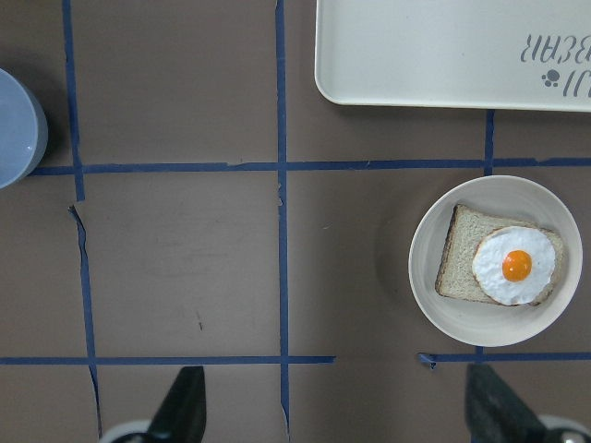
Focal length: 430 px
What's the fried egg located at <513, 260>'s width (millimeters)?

Somewhere near 92 mm.

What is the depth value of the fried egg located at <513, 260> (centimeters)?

About 48 cm.

